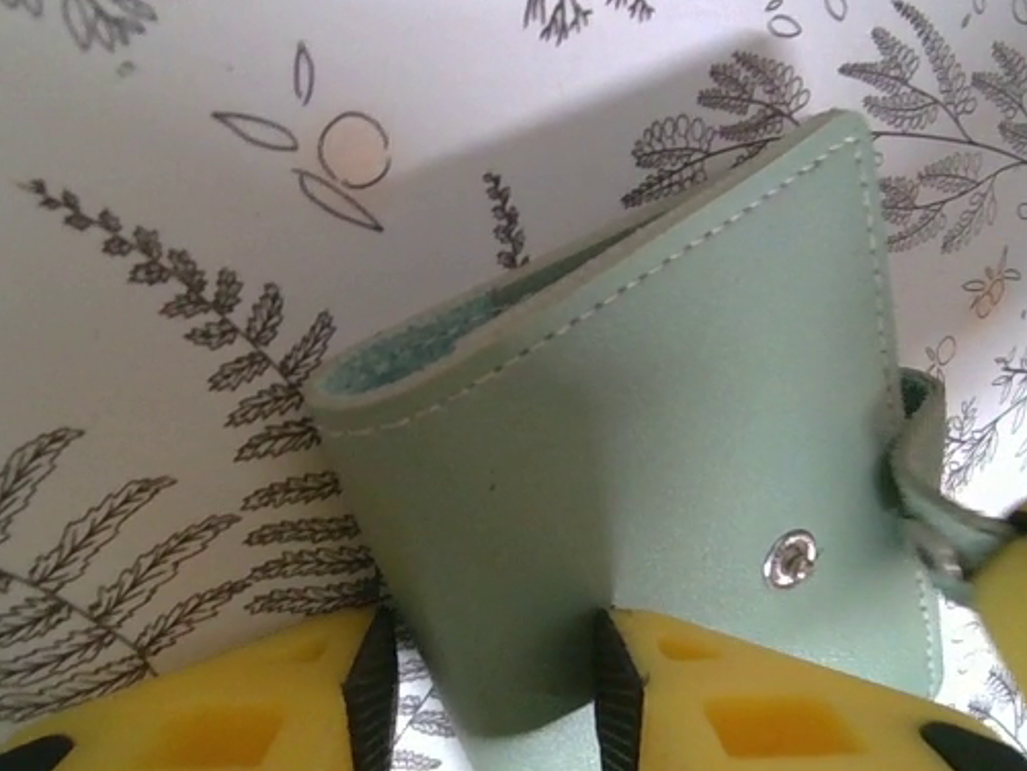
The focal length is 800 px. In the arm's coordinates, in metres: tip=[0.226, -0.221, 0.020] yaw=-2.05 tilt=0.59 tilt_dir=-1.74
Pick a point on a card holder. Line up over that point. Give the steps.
Card holder: at (636, 454)
Spot straight below the gripper: (493, 644)
Offset right in the picture ≈ 0.013 m
Offset up in the picture ≈ 0.024 m
Picture right, in the arm's axes = (cos(yaw), sin(yaw)) = (cos(-2.05), sin(-2.05)) = (-0.461, -0.887)
Picture up, in the arm's axes = (-sin(yaw), cos(yaw)) = (0.887, -0.461)
Move = offset right × picture right + offset up × picture up = 0.013 × (-0.461, -0.887) + 0.024 × (0.887, -0.461) = (0.015, -0.023) m
Target = tip + move = (0.226, -0.221) + (0.015, -0.023) = (0.241, -0.244) m
Length of the move = √(0.015² + (-0.023)²) = 0.027 m
Lined up already (within 0.02 m)? 0.027 ≥ 0.02, so no
